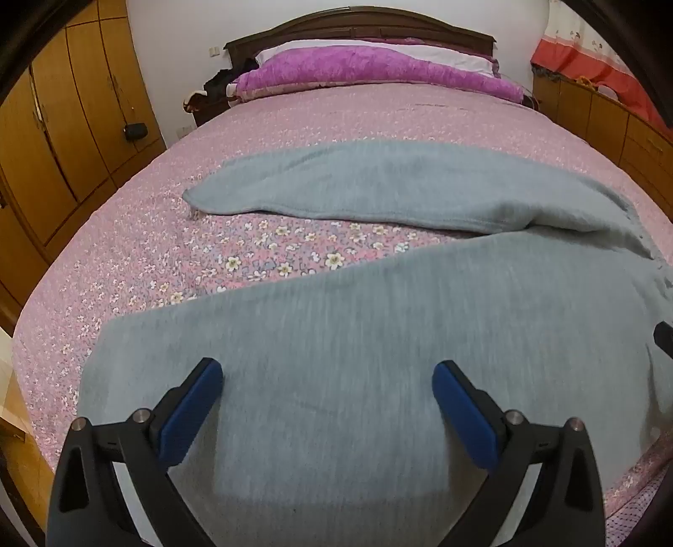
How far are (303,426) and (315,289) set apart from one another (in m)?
0.071

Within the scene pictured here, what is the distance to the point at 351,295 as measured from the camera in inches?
5.27

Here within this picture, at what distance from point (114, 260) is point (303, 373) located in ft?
0.792

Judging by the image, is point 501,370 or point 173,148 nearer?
point 501,370

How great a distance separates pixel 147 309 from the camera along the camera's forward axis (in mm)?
148

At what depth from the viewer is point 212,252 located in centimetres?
17.7

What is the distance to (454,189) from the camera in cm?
19.6

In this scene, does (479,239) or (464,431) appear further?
(479,239)

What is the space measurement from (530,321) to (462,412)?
0.073 m

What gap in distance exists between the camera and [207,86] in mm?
1401

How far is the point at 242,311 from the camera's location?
0.136 m

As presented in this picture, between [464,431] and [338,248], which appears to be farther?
[338,248]

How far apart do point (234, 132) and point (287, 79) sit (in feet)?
2.915

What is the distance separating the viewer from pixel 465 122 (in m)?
0.377

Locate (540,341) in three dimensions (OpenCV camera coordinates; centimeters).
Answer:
(11.0, 2.8, 9.7)

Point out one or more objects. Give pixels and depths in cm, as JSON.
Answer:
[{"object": "pink flowered bedspread", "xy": [261, 126], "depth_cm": 49.5}]

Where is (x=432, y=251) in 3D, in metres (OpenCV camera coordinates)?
(0.064, -0.021, 0.146)

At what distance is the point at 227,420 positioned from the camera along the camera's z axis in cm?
9.8
